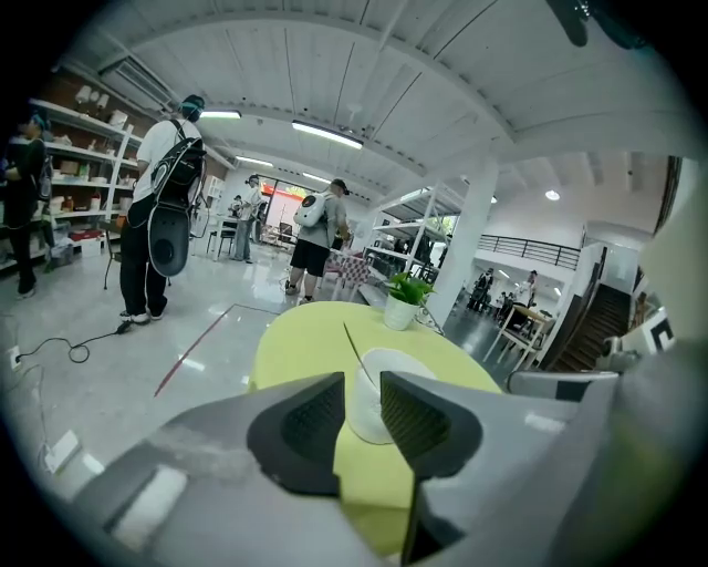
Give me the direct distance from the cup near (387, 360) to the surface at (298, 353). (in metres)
0.169 m.

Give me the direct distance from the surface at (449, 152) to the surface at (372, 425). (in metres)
2.995 m.

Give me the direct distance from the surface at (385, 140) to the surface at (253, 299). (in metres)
2.965 m.

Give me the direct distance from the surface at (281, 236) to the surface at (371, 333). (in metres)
4.551 m.

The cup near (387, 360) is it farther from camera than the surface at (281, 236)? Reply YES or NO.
NO.

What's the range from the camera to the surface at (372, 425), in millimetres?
154 mm.

